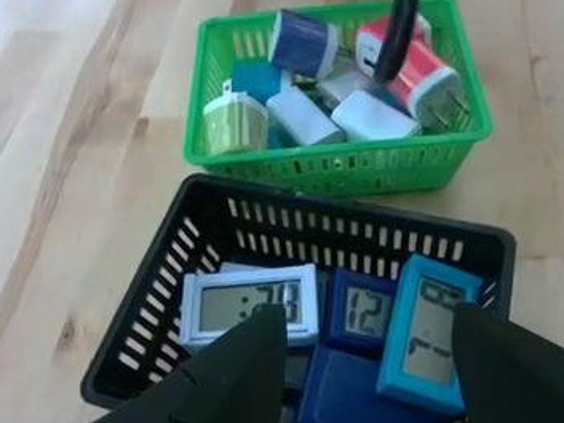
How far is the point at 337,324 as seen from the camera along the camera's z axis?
0.22 meters

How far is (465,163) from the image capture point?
0.996 feet

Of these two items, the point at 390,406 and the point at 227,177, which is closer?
the point at 390,406

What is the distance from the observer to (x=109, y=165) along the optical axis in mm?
343

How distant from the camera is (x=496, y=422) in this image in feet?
0.27

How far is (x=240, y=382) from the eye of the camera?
70mm

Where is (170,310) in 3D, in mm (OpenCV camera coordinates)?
(-51, 46, 243)

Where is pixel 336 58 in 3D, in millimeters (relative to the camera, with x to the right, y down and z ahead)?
(33, -90, 307)

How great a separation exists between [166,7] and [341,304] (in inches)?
12.32

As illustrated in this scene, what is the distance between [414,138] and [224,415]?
0.21m

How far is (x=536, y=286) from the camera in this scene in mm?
254

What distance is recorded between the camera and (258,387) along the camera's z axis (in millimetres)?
78

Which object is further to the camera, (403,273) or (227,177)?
(227,177)

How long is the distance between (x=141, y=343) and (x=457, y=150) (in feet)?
0.57

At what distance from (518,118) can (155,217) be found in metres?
0.23

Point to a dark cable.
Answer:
(405,3)

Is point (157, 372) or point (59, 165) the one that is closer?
point (157, 372)

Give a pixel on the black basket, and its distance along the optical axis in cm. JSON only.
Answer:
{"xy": [229, 219], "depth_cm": 26.5}

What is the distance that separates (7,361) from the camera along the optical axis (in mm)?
276
